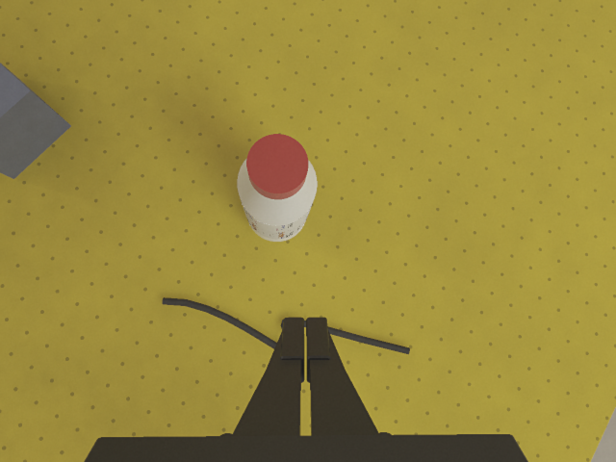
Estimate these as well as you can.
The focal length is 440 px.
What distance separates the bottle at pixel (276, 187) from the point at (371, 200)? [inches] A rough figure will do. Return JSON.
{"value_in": 5}
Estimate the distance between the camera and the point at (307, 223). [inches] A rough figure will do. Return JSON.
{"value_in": 13}
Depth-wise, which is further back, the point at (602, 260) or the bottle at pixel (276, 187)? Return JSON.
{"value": "point at (602, 260)"}
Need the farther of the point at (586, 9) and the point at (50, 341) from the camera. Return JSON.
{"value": "point at (586, 9)"}
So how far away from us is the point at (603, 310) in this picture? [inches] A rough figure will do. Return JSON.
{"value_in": 13}
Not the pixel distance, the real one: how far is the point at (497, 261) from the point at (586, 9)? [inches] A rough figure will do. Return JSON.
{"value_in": 9}
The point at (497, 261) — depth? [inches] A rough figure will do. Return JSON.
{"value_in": 13}
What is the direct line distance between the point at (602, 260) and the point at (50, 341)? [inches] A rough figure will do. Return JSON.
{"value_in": 16}
